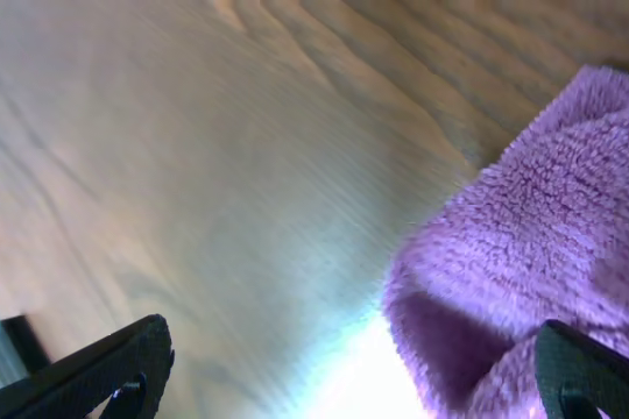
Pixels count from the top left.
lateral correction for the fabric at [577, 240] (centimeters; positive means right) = 5.8
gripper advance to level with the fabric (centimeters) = 1.3
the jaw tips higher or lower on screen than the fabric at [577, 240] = lower
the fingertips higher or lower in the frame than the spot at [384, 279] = lower
